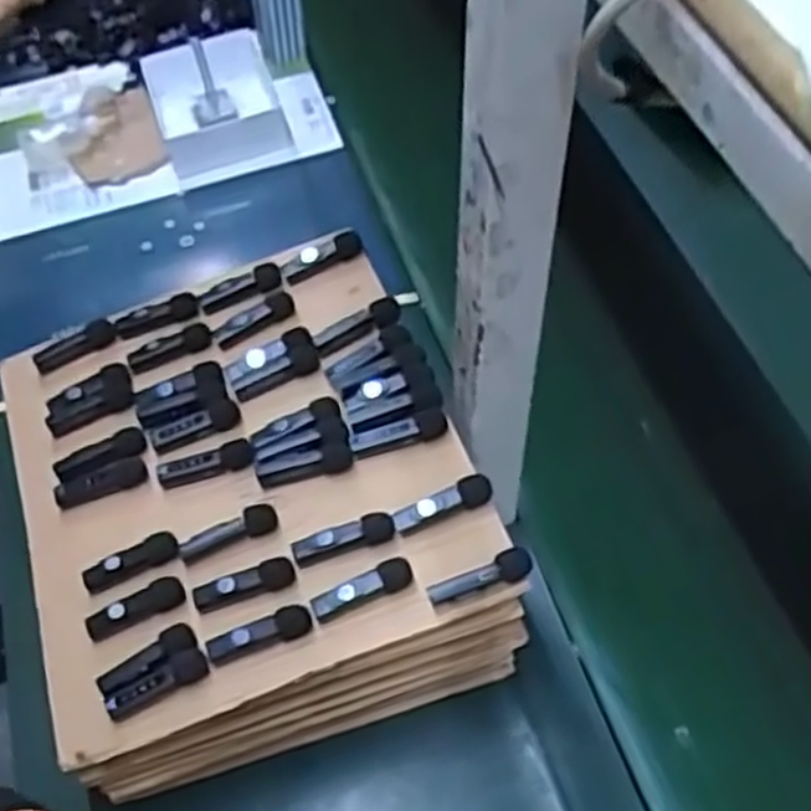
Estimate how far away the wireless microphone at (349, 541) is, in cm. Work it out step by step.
Opposite edges: (293, 556), (394, 522)
Physical size across the view: about 6.7 cm
Size in the image = sqrt((394 - 293)^2 + (556 - 522)^2) = 107 px
Focal length: about 950 px
Distance from the camera = focal length * physical size / size in the image = 950 * 6.7 / 107 = 59.5 cm
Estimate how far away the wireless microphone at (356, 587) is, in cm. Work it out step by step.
Opposite edges: (312, 611), (411, 568)
Physical size across the view: about 6.6 cm
Size in the image = sqrt((411 - 312)^2 + (611 - 568)^2) = 108 px
Distance from the camera = focal length * physical size / size in the image = 950 * 6.6 / 108 = 58.1 cm
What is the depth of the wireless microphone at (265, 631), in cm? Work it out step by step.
Opposite edges: (206, 652), (311, 616)
Physical size across the view: about 6.7 cm
Size in the image = sqrt((311 - 206)^2 + (652 - 616)^2) = 111 px
Distance from the camera = focal length * physical size / size in the image = 950 * 6.7 / 111 = 57.3 cm
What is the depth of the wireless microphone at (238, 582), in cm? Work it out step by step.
Opposite edges: (193, 602), (294, 568)
Physical size across the view: about 6.6 cm
Size in the image = sqrt((294 - 193)^2 + (602 - 568)^2) = 107 px
Distance from the camera = focal length * physical size / size in the image = 950 * 6.6 / 107 = 58.6 cm
